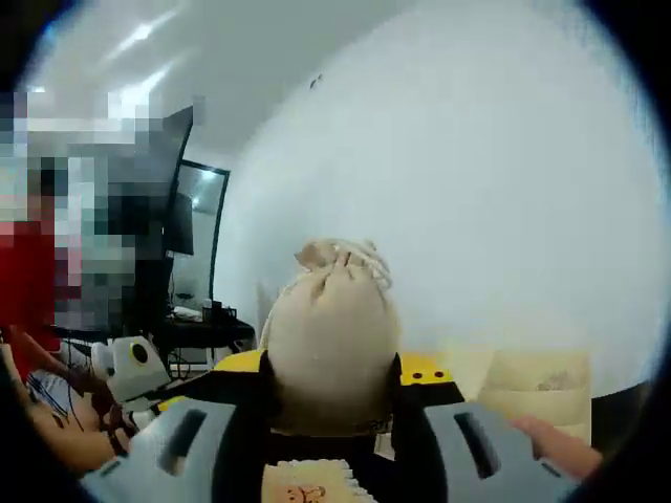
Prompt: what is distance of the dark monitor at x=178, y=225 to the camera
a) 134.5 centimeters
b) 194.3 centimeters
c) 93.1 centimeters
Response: c) 93.1 centimeters

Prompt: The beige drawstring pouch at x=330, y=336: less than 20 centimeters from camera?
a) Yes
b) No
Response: a) Yes

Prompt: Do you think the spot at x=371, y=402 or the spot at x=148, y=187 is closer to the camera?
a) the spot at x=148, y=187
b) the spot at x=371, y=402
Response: b) the spot at x=371, y=402

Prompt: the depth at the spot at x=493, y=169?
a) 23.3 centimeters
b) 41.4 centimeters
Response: b) 41.4 centimeters

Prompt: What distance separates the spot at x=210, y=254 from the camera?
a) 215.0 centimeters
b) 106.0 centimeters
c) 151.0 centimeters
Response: a) 215.0 centimeters

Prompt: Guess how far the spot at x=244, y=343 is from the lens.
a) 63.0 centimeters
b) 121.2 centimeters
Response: b) 121.2 centimeters

